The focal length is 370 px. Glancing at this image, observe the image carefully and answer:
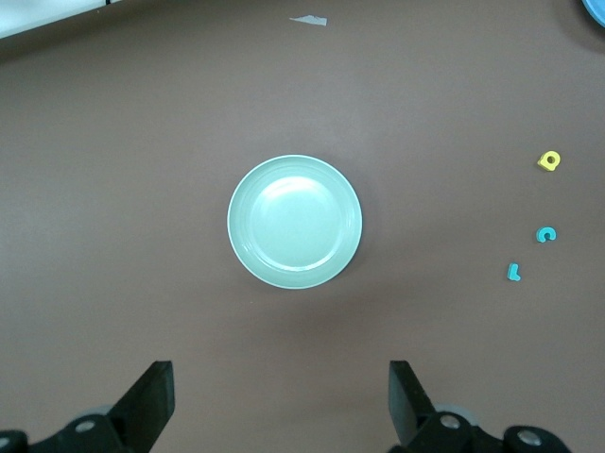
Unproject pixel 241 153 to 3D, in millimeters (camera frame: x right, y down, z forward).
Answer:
(-97, -117, 555)

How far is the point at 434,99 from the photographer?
53.0cm

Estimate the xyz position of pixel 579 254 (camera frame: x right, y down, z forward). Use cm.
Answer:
(41.0, 3.6, 54.3)

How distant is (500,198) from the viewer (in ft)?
1.773

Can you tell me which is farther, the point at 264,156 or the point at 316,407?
the point at 316,407

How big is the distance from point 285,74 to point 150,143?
9.07 inches

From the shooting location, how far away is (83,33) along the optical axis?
0.548 metres

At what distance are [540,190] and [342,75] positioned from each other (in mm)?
336

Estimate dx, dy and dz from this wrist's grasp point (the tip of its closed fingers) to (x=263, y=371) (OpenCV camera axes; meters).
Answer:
(-0.058, 0.166, 0.428)

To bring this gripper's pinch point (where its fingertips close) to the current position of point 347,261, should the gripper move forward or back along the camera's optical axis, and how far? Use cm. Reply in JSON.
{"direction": "forward", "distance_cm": 37.7}

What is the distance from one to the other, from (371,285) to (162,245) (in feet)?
1.094

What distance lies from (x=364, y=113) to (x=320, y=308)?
0.303 m

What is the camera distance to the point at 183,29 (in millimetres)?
539

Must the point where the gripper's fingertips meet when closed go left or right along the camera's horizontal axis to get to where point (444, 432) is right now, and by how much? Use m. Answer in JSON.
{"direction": "right", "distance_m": 0.049}

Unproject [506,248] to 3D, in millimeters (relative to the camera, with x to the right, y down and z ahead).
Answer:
(302, 27, 548)

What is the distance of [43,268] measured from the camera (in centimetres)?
59.4

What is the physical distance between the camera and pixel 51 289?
59.7 centimetres

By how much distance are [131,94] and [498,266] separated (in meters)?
0.615

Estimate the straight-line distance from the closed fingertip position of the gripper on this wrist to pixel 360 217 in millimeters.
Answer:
387

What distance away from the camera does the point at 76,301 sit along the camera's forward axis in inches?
23.52

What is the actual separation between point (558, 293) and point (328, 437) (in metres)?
0.426

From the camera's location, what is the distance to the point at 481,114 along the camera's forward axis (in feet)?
1.734

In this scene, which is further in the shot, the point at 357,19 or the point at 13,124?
the point at 13,124

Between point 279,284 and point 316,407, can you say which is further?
point 316,407

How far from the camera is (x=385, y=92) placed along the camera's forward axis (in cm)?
53.3
